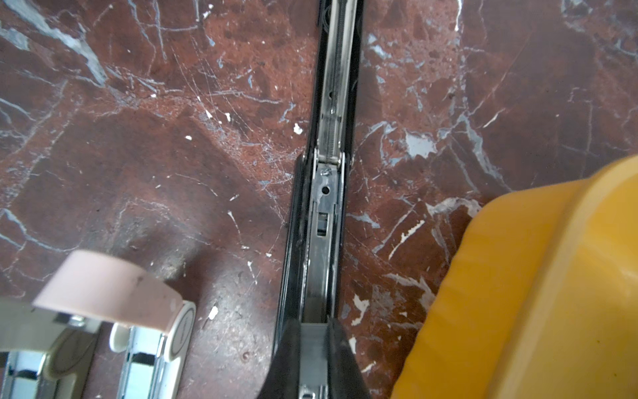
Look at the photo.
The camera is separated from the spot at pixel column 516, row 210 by eleven centimetres.
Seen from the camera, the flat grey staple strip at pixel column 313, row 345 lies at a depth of eight centimetres.
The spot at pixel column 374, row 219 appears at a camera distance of fourteen centimetres.
